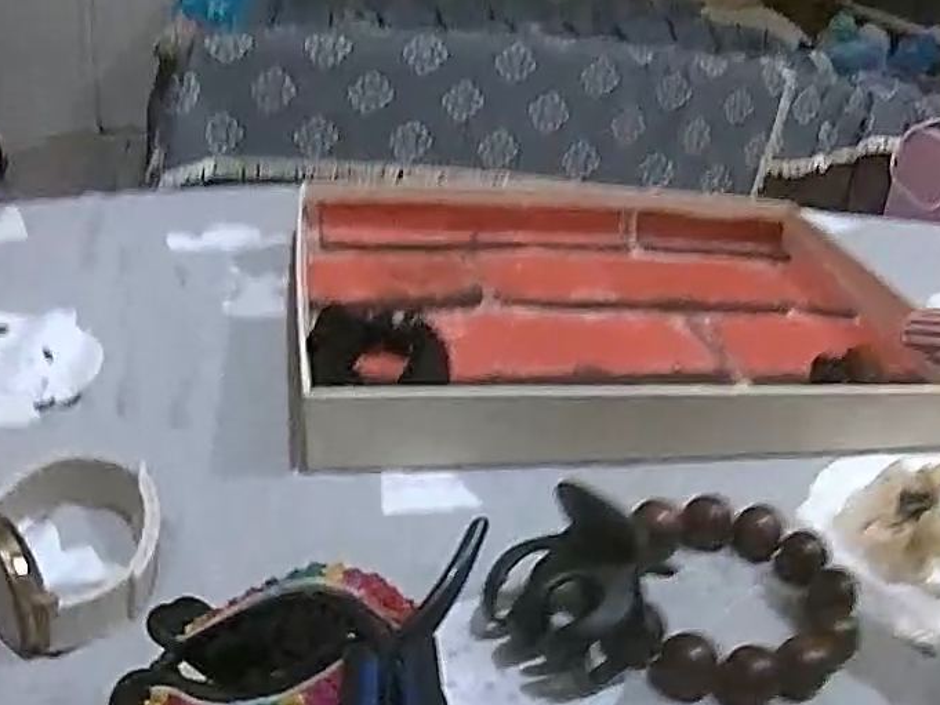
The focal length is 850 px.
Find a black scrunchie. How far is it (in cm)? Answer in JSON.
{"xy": [338, 335], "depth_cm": 36.5}
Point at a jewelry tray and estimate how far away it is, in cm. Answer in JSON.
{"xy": [606, 323], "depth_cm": 42.6}
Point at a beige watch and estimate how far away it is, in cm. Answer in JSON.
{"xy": [39, 621], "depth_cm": 22.7}
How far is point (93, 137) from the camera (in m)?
3.306
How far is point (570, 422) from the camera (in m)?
0.316
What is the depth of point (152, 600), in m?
0.263
